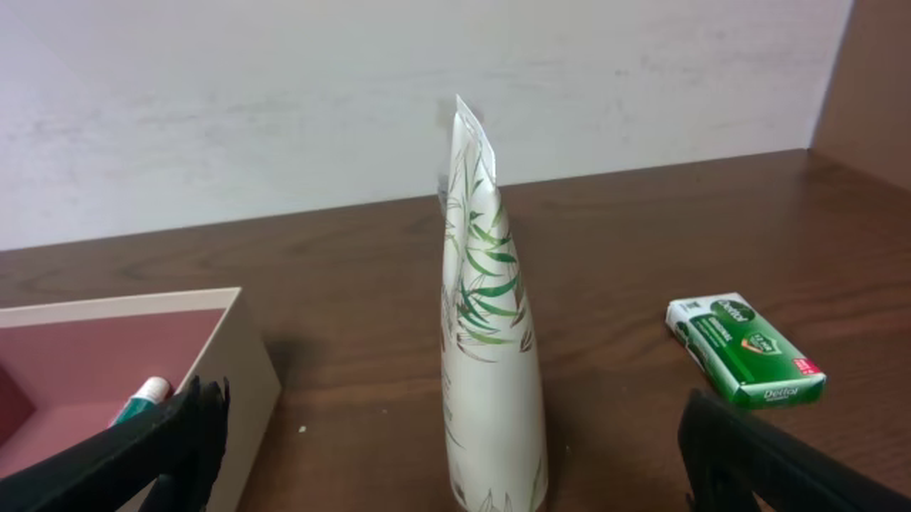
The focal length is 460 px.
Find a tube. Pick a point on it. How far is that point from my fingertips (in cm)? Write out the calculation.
Where the fingertips would meet: pixel (450, 423), depth ≈ 9.5 cm
Tube: pixel (490, 354), depth ≈ 17.2 cm
Ahead = object depth - fingertip depth = 17.2 - 9.5 = 7.7 cm
Right of the fingertips ≈ 1.5 cm
Down from the fingertips ≈ 0.3 cm
Total distance = √(ahead² + right² + down²) = √(7.7² + 1.5² + 0.3²) = 7.9 cm
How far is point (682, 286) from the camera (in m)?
0.395
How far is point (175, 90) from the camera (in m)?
0.513
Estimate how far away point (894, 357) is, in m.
0.306
